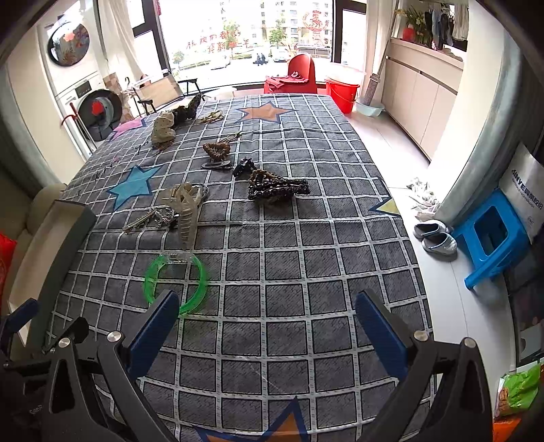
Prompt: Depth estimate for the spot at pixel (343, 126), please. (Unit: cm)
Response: 39.9

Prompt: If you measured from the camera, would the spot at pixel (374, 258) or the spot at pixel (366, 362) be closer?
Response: spot at pixel (366, 362)

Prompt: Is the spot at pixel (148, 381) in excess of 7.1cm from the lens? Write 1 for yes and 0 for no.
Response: 1

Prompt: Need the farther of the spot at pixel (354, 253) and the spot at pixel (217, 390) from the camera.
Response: spot at pixel (354, 253)

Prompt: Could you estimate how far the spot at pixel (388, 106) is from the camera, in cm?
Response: 150.2

